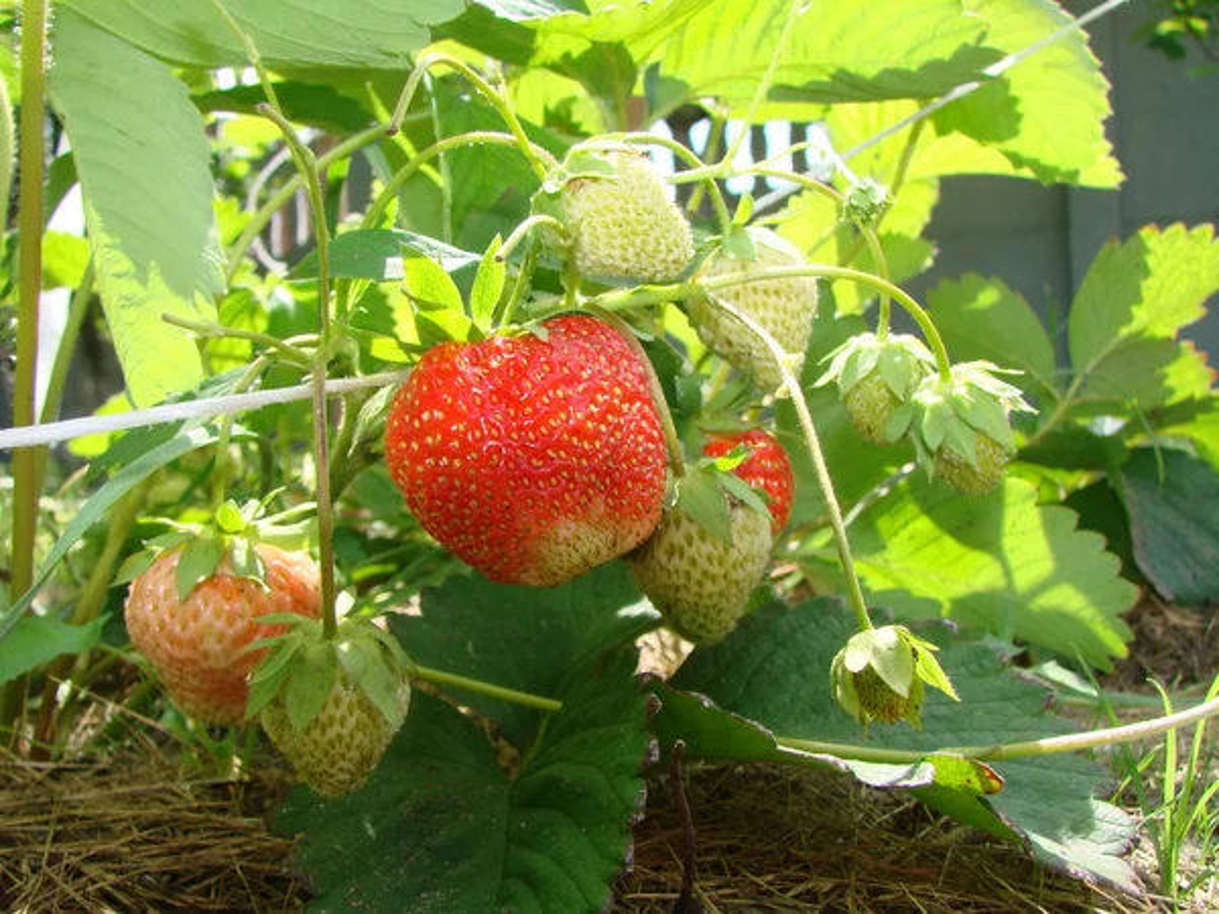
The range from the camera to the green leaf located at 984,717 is 324 mm.
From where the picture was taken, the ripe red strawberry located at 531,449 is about 294 mm away.
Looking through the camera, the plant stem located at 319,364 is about 298 mm away.
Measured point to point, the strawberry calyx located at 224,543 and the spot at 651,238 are 91 mm apart.
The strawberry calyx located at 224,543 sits 326 mm from the camera.
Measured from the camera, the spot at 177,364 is 316 mm away.
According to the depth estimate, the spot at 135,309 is 312 mm from the camera.
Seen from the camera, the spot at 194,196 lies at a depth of 316 mm.
